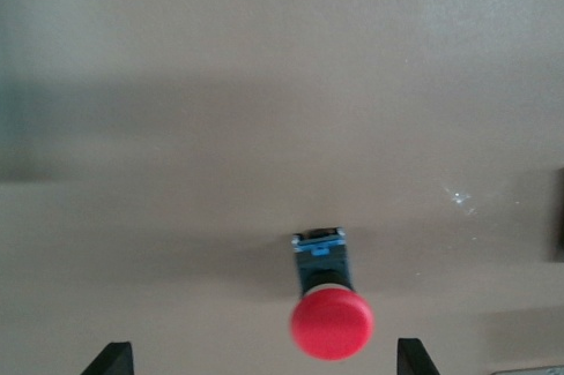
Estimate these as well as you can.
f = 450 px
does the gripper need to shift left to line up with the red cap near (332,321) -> no
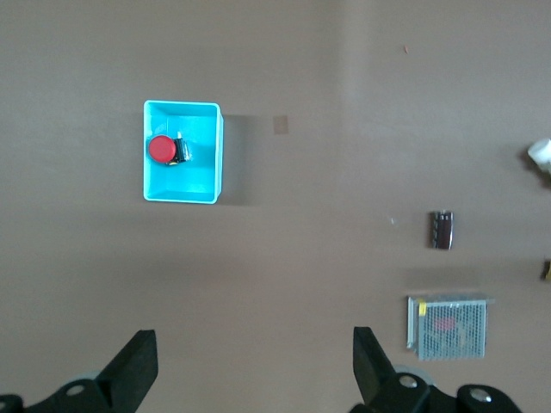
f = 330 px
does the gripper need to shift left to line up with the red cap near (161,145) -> yes
